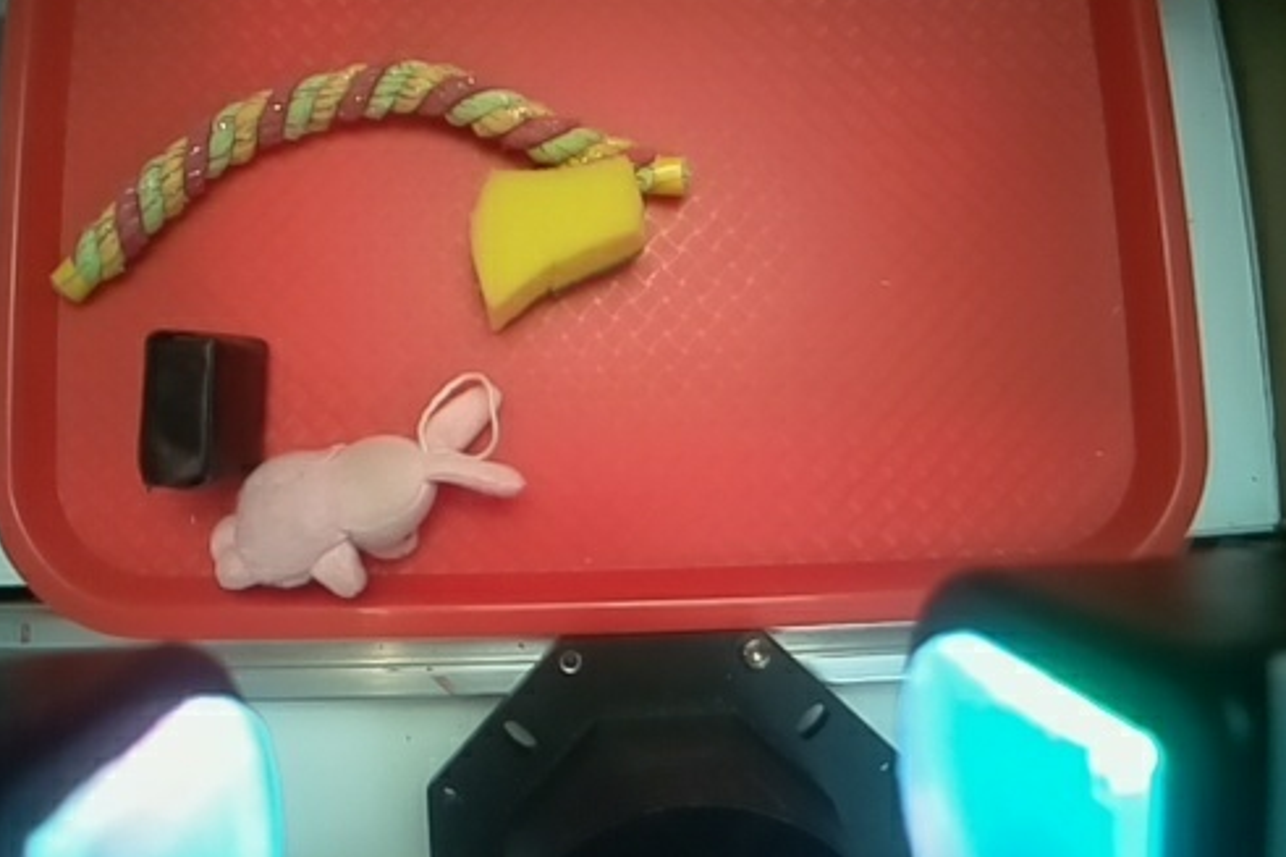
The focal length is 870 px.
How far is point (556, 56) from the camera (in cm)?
30.4
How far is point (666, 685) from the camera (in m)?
0.263
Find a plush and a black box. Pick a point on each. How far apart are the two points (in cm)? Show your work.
Plush: at (339, 501), depth ≈ 26.4 cm
Black box: at (202, 410), depth ≈ 25.2 cm
Offset across the image ≈ 4.7 cm
Depth offset = 26.4 − 25.2 = 1.2 cm
Distance = √(offset across the image² + depth offset²) = √(4.7² + 1.2²) = 4.9 cm
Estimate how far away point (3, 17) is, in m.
0.311
